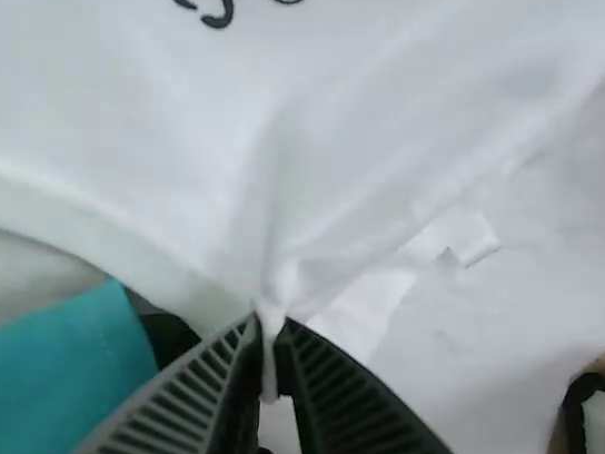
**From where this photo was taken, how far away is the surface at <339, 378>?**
About 9.9 centimeters.

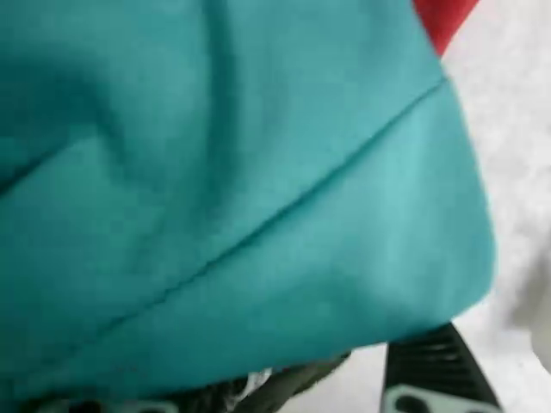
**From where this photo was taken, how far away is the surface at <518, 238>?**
About 13.7 centimeters.

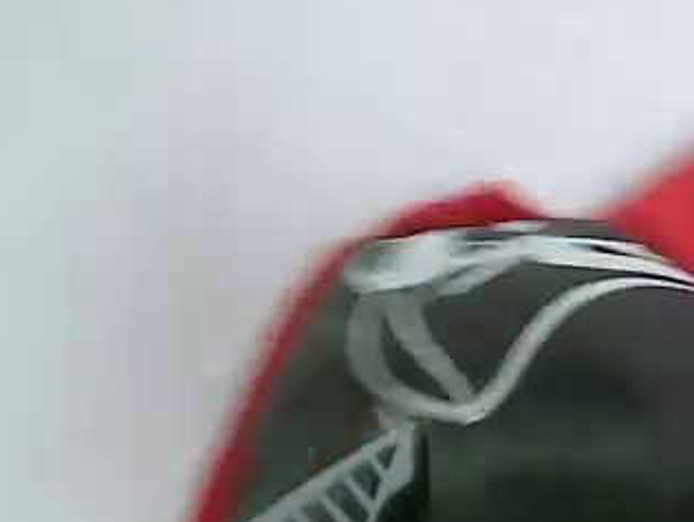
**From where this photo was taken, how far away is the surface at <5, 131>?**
About 45.0 centimeters.

